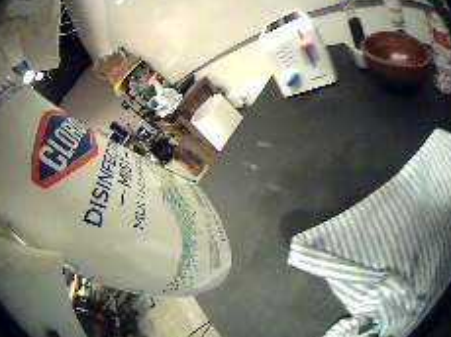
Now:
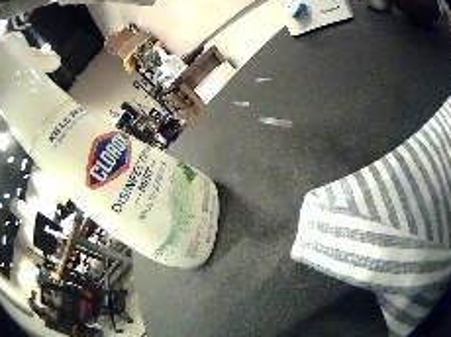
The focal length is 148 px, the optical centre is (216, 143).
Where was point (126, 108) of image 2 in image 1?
[115, 128]
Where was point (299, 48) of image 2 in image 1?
[289, 109]
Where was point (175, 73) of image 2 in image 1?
[171, 105]
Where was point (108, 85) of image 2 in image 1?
[96, 105]
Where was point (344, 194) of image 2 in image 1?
[310, 237]
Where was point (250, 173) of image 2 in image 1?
[264, 223]
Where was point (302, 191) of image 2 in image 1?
[292, 234]
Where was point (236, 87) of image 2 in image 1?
[241, 144]
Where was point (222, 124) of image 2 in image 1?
[237, 182]
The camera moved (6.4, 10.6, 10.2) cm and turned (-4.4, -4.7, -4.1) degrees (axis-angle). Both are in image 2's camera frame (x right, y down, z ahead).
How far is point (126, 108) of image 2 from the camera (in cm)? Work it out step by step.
Match in image 1: (115, 128)
Lens distortion: too large to triangulate
Depth ≈ 444.7 cm
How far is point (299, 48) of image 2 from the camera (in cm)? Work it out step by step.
Match in image 1: (289, 109)
Lens distortion: too large to triangulate
Depth ≈ 24.9 cm
